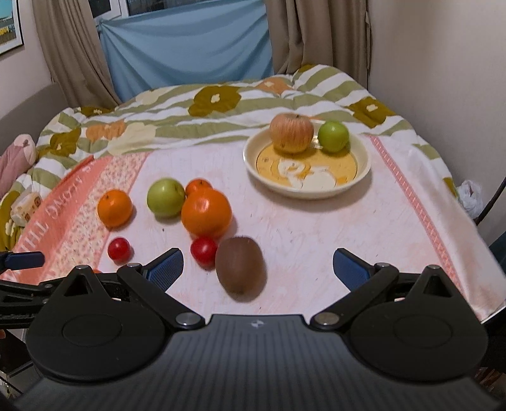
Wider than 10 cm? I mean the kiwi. No.
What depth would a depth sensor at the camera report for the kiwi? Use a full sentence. From the lens, the kiwi is about 21.8 cm away.
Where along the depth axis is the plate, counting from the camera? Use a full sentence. In camera coordinates, the plate has a depth of 32.5 cm.
